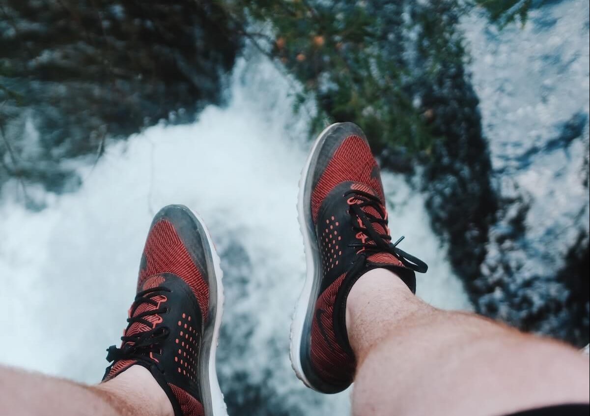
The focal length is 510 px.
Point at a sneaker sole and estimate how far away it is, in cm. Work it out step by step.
Position in the image: (311, 276)
Endpoints: (306, 385), (329, 125)
Span in the image = √((329 − 306)² + (385 − 125)²) = 261 px
Real span ≈ 27.5 cm
Depth = focal length × real span / span in the image = 510 × 27.5 / 261 = 53.7 cm
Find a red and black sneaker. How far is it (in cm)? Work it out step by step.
Position in the image: (340, 252)
Endpoints: (323, 392), (354, 125)
Span in the image = √((354 − 323)² + (392 − 125)²) = 269 px
Real span ≈ 28.0 cm
Depth = focal length × real span / span in the image = 510 × 28.0 / 269 = 53.1 cm
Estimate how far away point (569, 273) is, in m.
0.575
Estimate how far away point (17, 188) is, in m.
0.574
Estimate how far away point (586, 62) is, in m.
0.596
